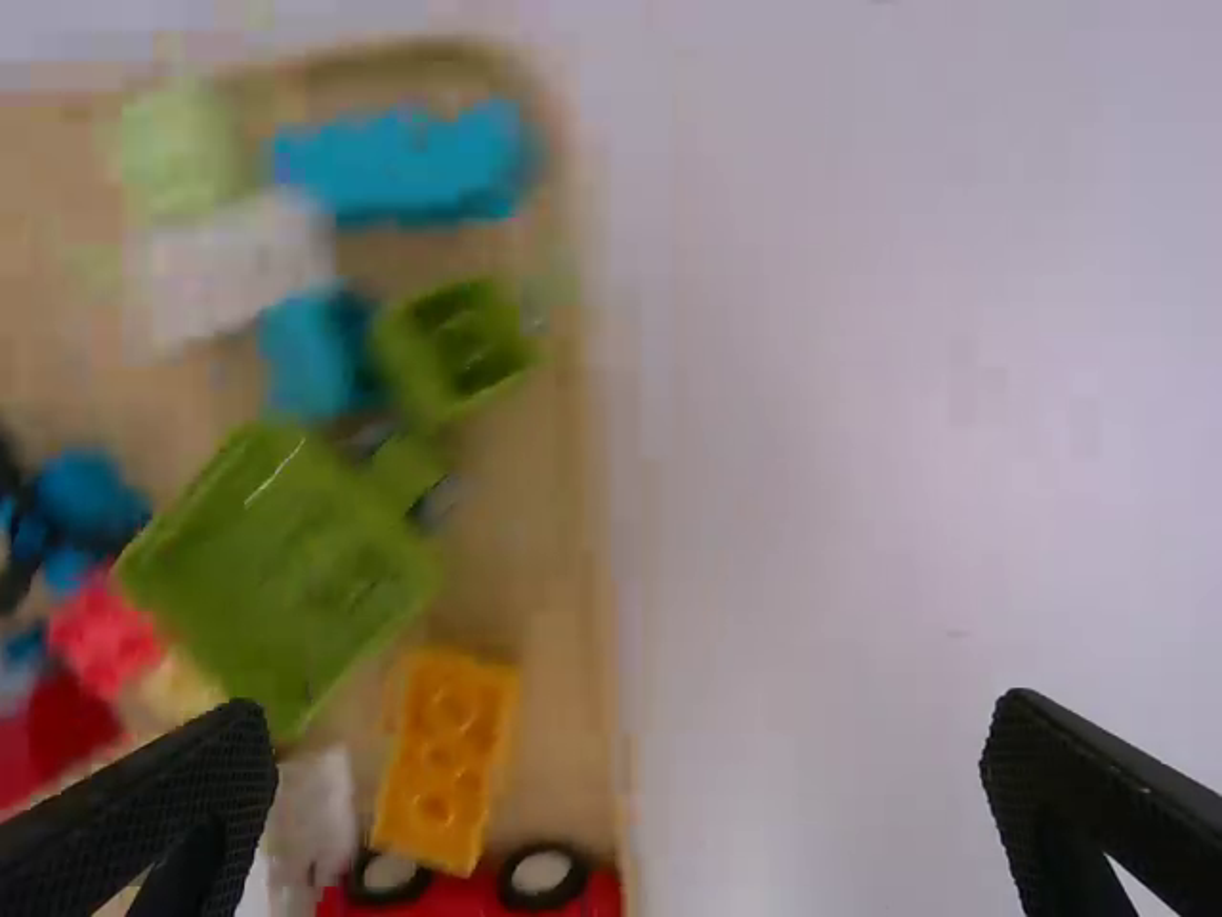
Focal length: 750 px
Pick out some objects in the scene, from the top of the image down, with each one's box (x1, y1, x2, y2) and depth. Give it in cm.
- green toy block: [116, 82, 252, 222], 22.0 cm
- blue toy brick: [271, 99, 537, 227], 20.2 cm
- white toy block: [128, 189, 336, 353], 21.5 cm
- green toy block: [372, 279, 537, 430], 20.5 cm
- blue toy brick: [258, 287, 380, 424], 20.0 cm
- green toy block: [115, 422, 439, 741], 19.5 cm
- blue toy brick: [0, 449, 151, 596], 24.0 cm
- red toy block: [48, 573, 166, 699], 23.3 cm
- orange toy brick: [372, 650, 519, 877], 22.2 cm
- red toy block: [0, 671, 122, 812], 24.2 cm
- white toy block: [267, 745, 359, 894], 24.5 cm

